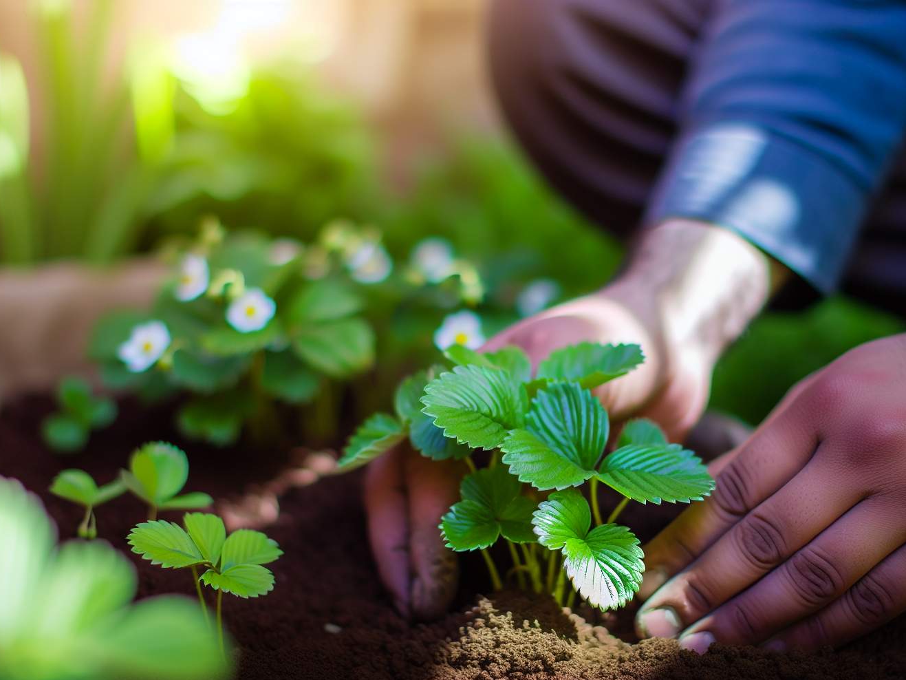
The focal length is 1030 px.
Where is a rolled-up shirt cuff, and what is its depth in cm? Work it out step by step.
Pixel: (765, 197)
Endpoints: (669, 157), (854, 233)
Size in the image = sqrt((854 - 669)^2 + (233 - 157)^2) = 200 px
Real size ≈ 10.4 cm
Depth = focal length * real size / size in the image = 1030 * 10.4 / 200 = 53.6 cm
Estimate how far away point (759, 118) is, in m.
0.55
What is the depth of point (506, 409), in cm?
39.3
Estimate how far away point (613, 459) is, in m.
0.39
